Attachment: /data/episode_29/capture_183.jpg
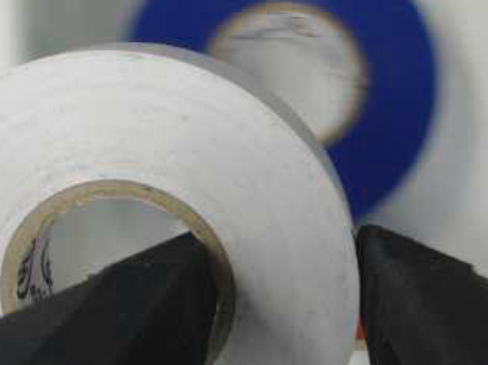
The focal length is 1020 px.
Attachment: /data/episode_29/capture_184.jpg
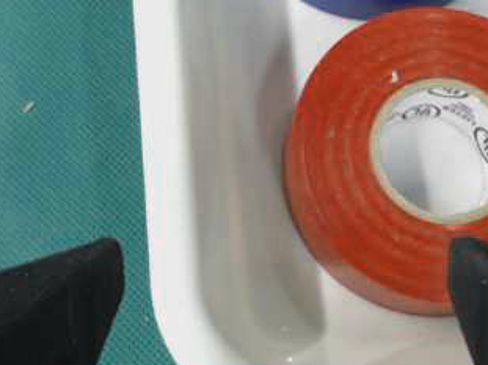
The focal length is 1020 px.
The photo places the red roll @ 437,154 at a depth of 26 centimetres.
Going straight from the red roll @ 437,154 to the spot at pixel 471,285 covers 12 centimetres.
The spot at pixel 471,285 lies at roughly 14 centimetres from the camera.
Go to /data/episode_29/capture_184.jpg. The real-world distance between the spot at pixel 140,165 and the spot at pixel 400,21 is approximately 7 centimetres.
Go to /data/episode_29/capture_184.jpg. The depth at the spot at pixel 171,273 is 20 centimetres.
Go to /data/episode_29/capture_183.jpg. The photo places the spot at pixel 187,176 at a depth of 14 centimetres.
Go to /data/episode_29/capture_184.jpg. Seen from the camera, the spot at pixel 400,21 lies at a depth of 25 centimetres.
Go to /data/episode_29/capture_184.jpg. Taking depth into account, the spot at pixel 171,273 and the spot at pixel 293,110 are 8 centimetres apart.
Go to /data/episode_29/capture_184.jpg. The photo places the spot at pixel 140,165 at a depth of 25 centimetres.
